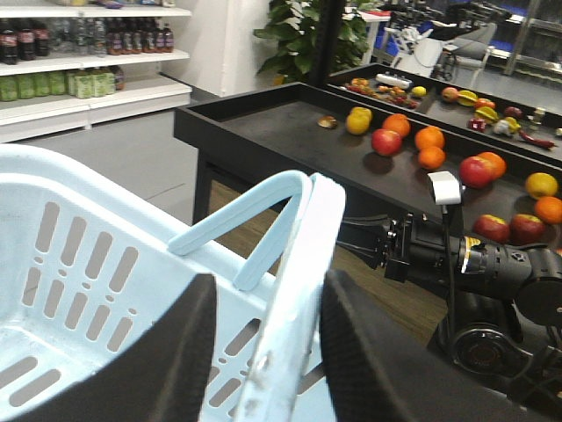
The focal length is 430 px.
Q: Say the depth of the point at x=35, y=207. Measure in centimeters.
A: 25.7 cm
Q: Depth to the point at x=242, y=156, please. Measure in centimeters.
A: 119.9 cm
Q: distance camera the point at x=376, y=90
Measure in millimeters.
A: 2139 mm
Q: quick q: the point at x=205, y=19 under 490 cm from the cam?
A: Yes
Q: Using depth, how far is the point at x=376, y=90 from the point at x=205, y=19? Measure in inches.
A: 65.7 in
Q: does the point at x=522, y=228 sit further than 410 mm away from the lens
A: Yes
